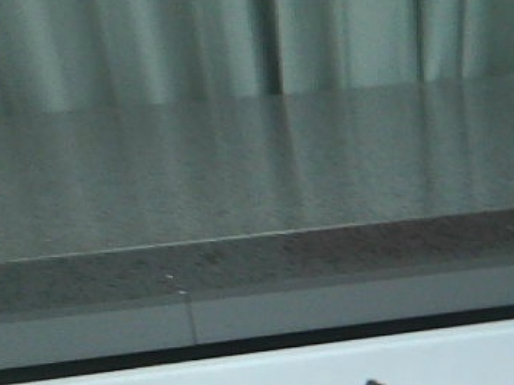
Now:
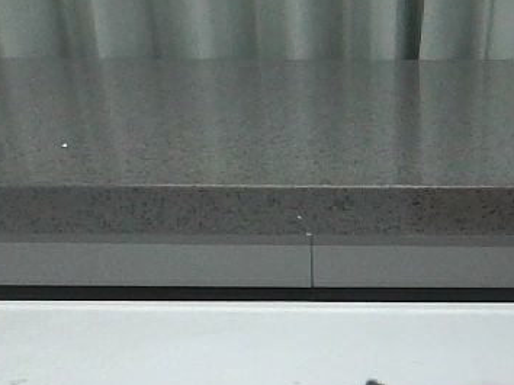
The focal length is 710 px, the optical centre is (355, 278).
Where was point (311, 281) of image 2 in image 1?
[188, 339]
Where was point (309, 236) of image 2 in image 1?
[183, 294]
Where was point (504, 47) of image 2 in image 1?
[363, 74]
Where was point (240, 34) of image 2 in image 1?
[95, 81]
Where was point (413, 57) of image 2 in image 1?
[276, 92]
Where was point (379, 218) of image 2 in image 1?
[253, 268]
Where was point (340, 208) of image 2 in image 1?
[212, 262]
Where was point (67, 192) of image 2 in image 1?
out of view
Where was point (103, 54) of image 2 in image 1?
out of view
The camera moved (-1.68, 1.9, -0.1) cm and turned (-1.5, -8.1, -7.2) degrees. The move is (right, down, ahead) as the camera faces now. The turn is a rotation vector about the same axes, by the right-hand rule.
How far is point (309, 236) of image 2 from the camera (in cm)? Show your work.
Match in image 1: (183, 294)
Lens distortion: small
With the camera's turn undone = (183, 294) rotated by (1.5, 8.1, 7.2) degrees = (287, 260)
Parallax in y = 260 - 236 = 24 px
Pixels from centre = 260 - 278 = -18 px
Depth = (focal length * move down - pixels from centre * move ahead) / parallax = (710 * 1.9 - (-18) * (-0.1)) / 24 = (1349 - 1.8) / 24 = 1347.2 / 24 = 56.1 cm
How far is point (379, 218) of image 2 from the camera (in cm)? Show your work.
Match in image 1: (253, 268)
Lens distortion: small
With the camera's turn undone = (253, 268) rotated by (1.5, 8.1, 7.2) degrees = (357, 243)
Parallax in y = 243 - 218 = 25 px
Pixels from centre = 243 - 278 = -35 px
Depth = (focal length * move down - pixels from centre * move ahead) / parallax = (710 * 1.9 - (-35) * (-0.1)) / 25 = (1349 - 3.5) / 25 = 1345.5 / 25 = 53.8 cm
